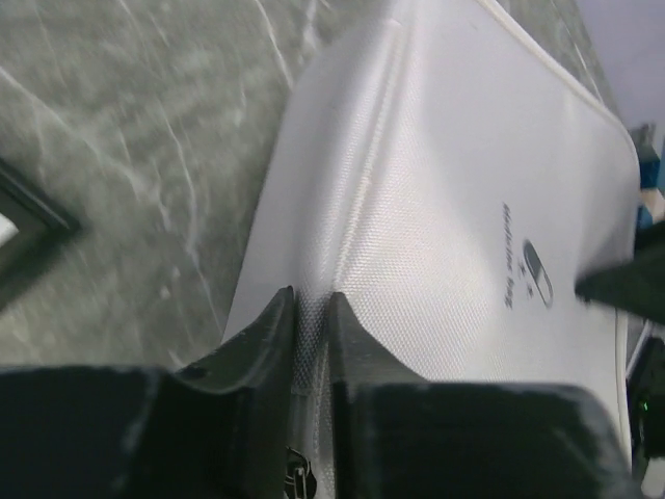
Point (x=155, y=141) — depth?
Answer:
0.198 m
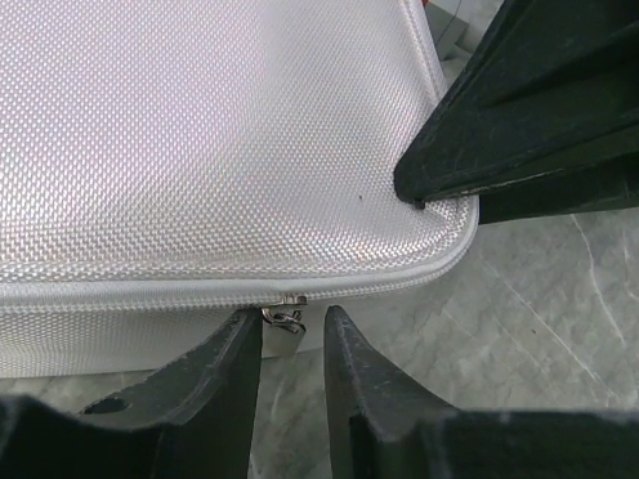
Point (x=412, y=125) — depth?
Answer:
0.170 m
